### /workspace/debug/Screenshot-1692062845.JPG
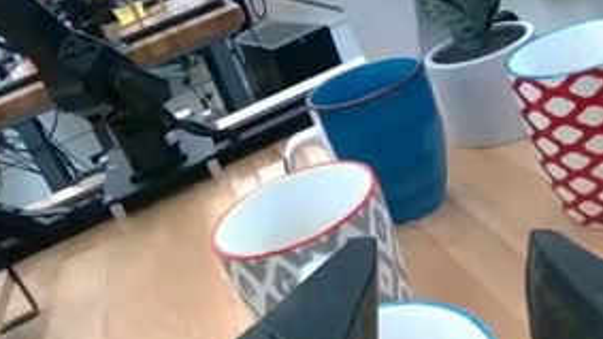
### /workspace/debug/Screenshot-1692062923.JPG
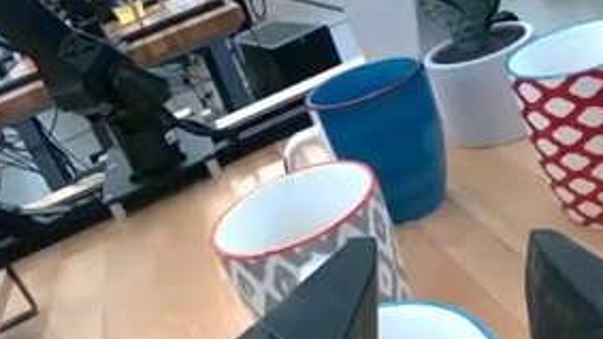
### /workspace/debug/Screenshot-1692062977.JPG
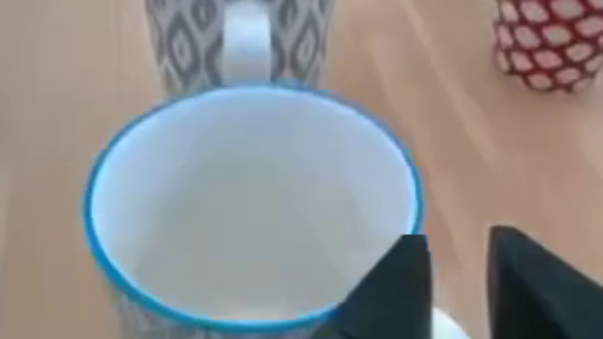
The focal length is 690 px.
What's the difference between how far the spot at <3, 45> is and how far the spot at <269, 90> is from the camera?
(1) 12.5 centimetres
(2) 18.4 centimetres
2
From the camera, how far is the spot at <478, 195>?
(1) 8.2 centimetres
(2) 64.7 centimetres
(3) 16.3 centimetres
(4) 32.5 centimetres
4
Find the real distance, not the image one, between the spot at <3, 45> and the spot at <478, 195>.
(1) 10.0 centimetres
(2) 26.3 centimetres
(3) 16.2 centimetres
2
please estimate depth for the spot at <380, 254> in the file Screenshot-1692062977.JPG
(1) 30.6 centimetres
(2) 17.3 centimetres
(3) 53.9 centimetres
2
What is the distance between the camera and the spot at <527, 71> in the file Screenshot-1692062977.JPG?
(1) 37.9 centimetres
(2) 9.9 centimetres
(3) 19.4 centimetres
1
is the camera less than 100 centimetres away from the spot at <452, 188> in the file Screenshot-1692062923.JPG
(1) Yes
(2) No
1
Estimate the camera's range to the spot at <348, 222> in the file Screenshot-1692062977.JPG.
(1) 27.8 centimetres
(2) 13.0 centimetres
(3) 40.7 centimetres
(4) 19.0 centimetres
4
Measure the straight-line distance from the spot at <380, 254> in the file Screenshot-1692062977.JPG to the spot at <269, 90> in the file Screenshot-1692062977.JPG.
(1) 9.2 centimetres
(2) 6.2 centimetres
2
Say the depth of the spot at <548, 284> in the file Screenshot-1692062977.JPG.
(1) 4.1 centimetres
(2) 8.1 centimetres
2
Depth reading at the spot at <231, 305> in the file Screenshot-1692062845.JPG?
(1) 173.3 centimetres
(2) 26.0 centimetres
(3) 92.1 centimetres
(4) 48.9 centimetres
4
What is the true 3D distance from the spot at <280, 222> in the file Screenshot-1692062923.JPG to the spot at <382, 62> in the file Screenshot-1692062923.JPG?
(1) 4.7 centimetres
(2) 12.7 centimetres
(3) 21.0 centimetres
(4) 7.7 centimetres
3
